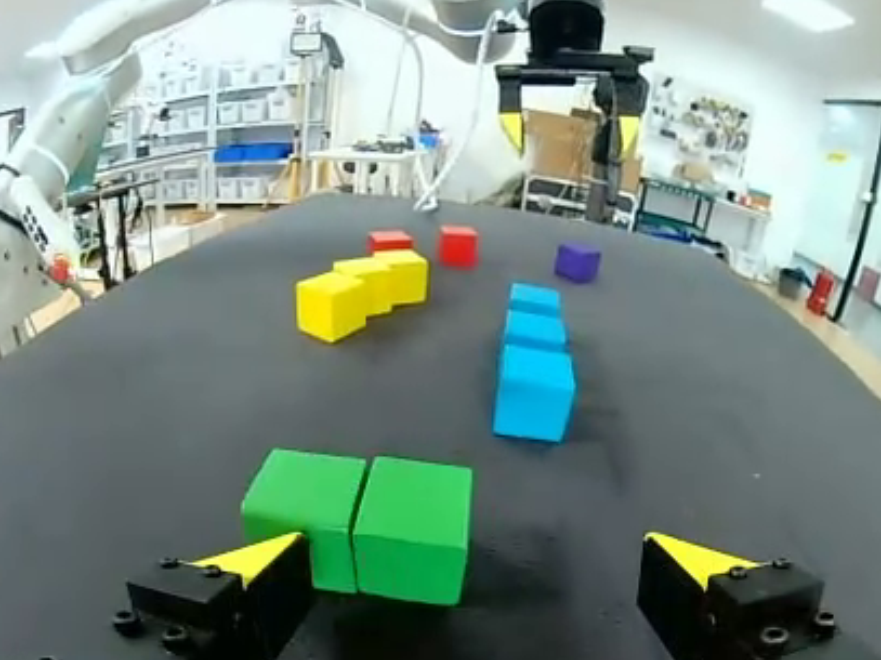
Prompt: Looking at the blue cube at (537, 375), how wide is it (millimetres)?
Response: 32 mm

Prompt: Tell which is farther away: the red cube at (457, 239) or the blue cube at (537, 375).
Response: The red cube

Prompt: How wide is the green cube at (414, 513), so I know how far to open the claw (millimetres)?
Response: 28 mm

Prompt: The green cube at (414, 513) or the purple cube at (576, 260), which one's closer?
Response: The green cube

